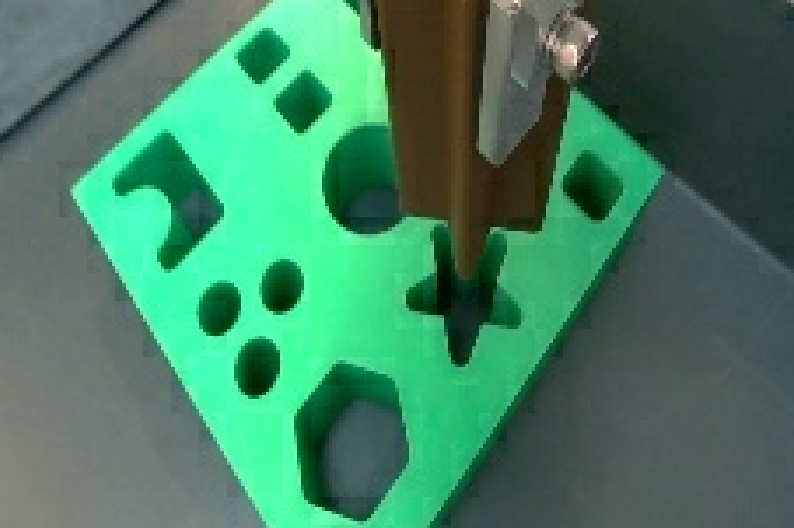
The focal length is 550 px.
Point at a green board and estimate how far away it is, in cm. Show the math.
Location: (239, 222)
Edge pixels: (133, 131), (513, 405)
Span in the image = √((513 - 133)² + (405 - 131)²) = 468 px
Real span ≈ 23.9 cm
Depth = focal length × real span / span in the image = 550 × 23.9 / 468 = 28.1 cm
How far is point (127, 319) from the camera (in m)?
0.322
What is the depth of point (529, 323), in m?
0.261
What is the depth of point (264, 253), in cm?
28.1
